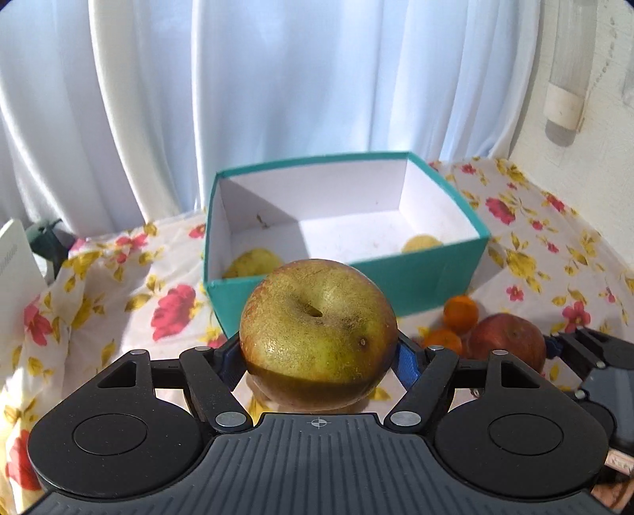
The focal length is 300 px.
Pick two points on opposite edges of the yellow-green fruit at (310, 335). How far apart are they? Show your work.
Physical size ~ 6.2 cm
Edges: (240, 342), (396, 327)
Size in the image = sqrt((396 - 240)**2 + (342 - 327)**2) = 157 px
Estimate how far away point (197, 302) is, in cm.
35.5
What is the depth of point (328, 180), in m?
0.425
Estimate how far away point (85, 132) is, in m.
0.333
